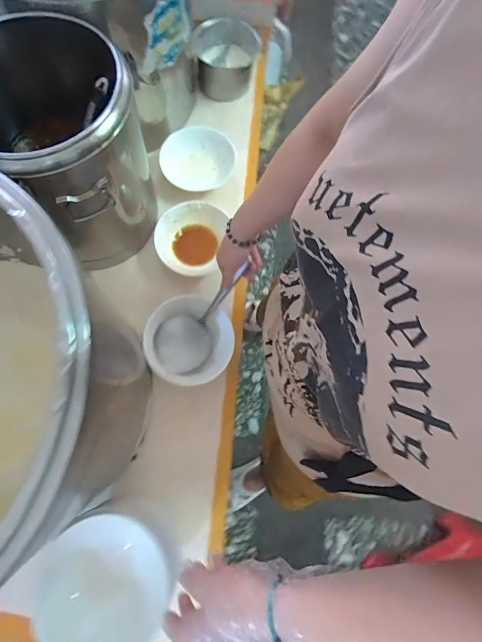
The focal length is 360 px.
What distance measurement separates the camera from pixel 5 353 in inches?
20.39

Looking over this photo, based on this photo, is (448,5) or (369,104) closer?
(448,5)

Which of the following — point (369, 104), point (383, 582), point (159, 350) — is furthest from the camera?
point (159, 350)

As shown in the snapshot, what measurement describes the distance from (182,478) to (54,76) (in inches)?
28.66

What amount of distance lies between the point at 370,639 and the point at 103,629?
0.353 m

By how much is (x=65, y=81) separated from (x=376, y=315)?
2.080 feet

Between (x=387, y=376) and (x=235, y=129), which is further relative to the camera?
(x=235, y=129)

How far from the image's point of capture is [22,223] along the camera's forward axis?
0.943ft

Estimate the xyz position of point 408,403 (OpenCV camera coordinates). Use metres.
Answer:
(0.091, 0.043, 0.217)

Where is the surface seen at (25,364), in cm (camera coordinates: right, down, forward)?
(-32.4, 6.2, 51.3)

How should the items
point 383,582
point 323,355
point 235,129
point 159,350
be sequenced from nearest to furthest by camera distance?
point 323,355 < point 383,582 < point 159,350 < point 235,129

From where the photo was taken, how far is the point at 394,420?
0.736 ft

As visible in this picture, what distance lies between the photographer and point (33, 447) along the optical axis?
492 mm

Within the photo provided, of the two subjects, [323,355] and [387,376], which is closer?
[387,376]

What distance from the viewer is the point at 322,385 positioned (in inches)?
12.62

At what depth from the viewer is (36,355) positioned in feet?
1.708

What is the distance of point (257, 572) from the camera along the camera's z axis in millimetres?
379

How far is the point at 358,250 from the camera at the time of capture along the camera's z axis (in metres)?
0.241

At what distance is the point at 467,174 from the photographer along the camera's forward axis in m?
0.184

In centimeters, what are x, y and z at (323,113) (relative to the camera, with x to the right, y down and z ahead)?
(8.2, -21.4, 36.9)

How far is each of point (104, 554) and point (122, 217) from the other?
1.915 ft

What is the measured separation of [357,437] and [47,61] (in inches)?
26.47

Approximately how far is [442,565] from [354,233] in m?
0.289
